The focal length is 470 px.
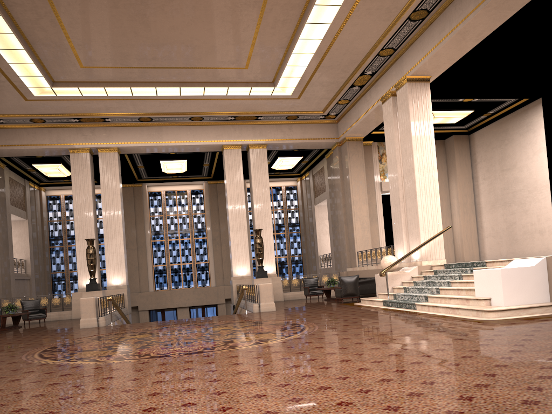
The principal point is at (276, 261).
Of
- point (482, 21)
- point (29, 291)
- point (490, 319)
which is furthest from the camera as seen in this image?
point (29, 291)

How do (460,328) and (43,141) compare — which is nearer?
(460,328)

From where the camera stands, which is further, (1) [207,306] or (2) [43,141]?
(1) [207,306]

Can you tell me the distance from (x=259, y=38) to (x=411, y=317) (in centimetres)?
860

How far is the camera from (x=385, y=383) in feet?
13.3

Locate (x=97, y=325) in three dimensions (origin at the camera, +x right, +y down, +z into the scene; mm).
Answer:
(-4783, 1708, 12711)

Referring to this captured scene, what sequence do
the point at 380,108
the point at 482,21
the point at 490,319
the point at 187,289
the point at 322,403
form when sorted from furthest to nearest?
the point at 187,289 → the point at 380,108 → the point at 482,21 → the point at 490,319 → the point at 322,403

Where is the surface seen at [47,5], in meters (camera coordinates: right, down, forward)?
(-5.14, -5.74, 10.66)

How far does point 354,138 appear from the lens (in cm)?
1921

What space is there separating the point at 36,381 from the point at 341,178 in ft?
52.9

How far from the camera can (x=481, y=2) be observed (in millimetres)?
10140

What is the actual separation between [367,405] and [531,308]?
593 centimetres

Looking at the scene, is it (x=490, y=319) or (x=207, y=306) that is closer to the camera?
(x=490, y=319)

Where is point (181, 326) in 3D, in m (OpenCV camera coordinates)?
(-2.19, 1.51, 11.06)

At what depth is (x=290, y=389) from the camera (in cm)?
410

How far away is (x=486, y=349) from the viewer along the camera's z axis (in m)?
5.24

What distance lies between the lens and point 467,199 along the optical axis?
2004 centimetres

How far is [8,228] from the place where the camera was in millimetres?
19362

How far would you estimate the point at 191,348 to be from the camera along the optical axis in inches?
284

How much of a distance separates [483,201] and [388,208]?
8639 millimetres

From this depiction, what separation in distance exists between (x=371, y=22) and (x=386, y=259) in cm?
624

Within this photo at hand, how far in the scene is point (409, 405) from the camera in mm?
3354

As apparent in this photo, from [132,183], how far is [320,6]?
1588cm
